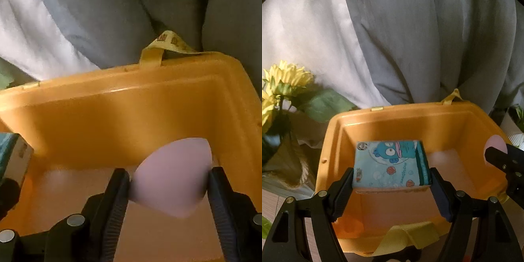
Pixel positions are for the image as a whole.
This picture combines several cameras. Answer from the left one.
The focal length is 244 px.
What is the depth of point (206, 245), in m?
0.22
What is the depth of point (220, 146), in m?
0.25
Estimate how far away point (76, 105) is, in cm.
23.3
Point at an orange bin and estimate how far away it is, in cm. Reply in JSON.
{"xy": [93, 106], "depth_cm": 23.6}
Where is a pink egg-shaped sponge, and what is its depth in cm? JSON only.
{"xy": [170, 181], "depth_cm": 11.2}
